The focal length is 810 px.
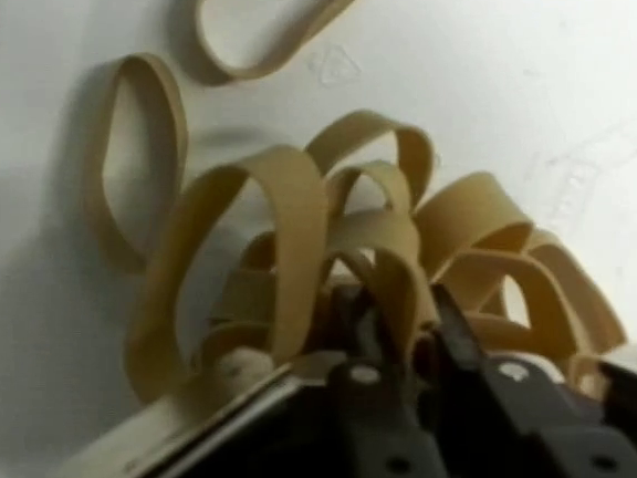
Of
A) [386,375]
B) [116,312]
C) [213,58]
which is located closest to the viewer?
[386,375]

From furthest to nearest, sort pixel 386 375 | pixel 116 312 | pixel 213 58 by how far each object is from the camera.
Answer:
pixel 116 312, pixel 213 58, pixel 386 375

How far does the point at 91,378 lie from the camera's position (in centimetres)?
22.5

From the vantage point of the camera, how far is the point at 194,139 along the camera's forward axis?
0.207m

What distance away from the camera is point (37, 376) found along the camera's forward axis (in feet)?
0.736

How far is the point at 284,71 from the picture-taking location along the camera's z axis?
203 millimetres

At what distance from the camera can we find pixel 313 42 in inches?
7.92

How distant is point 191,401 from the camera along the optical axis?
11.7 cm

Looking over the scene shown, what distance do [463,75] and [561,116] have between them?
0.026 m

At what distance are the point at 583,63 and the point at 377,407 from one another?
12.5cm

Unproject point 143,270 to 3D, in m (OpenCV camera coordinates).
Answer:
(-0.047, 0.008, 0.214)

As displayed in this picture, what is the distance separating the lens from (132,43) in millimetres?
200

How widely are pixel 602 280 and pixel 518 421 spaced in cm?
11.8

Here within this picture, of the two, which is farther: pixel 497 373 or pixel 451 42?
pixel 451 42

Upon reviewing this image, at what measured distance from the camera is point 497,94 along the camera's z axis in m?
0.204

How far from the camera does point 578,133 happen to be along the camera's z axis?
207 mm

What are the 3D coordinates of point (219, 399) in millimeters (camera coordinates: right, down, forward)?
(-15, 24, 117)

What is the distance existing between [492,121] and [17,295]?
5.28 inches

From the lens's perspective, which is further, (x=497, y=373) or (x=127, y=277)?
(x=127, y=277)

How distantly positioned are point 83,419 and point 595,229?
0.490ft

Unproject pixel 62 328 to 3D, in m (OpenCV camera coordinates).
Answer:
(-0.071, 0.025, 0.220)

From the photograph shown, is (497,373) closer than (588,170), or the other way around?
(497,373)

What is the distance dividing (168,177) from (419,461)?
0.130 meters
